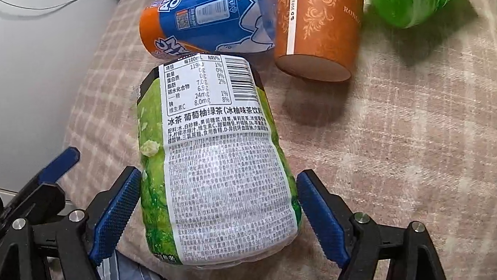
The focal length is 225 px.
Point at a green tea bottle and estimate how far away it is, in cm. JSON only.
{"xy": [216, 168], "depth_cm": 8.4}
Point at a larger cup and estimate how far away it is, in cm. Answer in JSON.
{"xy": [319, 12], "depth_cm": 10.4}
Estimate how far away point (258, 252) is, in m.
0.073
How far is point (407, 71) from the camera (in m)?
0.112
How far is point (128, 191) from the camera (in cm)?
9.2
